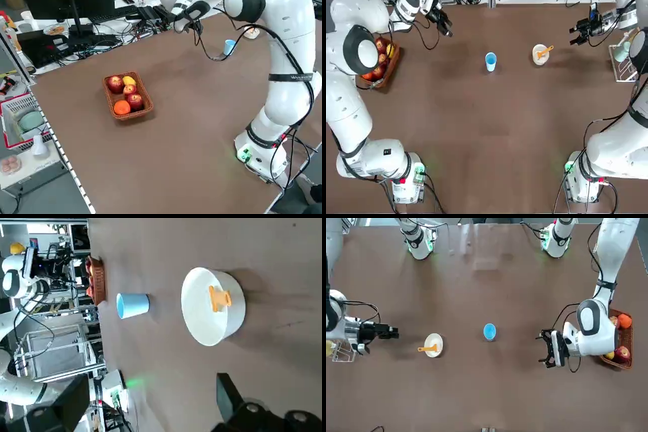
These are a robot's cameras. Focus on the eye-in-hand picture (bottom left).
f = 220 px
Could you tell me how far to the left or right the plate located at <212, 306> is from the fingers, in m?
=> It's 0.081 metres to the right.
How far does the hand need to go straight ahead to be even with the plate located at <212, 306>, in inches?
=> 7.8 inches.
